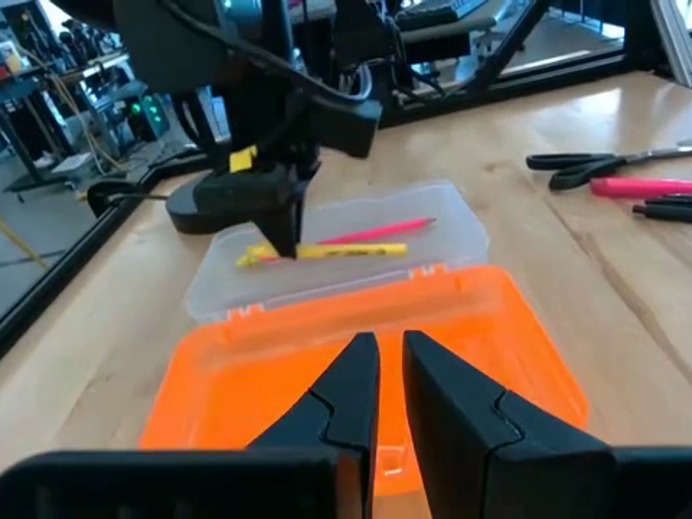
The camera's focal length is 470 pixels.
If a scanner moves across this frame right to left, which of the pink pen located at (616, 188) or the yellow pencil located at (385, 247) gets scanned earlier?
The pink pen.
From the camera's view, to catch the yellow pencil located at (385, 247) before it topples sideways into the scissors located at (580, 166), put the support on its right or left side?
Right.
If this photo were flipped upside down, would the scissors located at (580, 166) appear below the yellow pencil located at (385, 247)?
Yes.
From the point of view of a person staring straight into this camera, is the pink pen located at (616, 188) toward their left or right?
Left.
